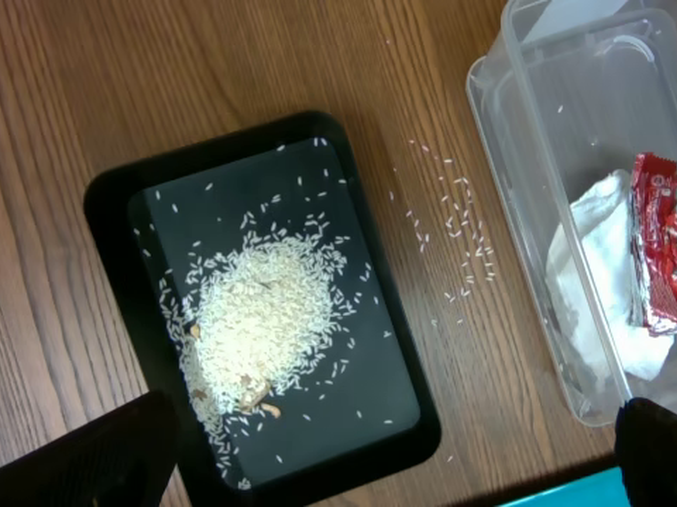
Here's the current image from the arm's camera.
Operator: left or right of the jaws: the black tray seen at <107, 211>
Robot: left
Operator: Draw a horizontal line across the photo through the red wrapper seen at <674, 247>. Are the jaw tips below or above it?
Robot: Below.
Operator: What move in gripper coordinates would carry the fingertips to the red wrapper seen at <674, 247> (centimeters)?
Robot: right 20.0, then down 6.9, then forward 23.1
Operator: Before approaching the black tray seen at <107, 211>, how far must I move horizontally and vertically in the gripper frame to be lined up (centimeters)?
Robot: left 21.2, then down 4.4
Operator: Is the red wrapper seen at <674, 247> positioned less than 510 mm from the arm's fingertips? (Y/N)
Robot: Y.
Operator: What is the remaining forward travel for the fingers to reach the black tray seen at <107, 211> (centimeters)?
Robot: 23.7
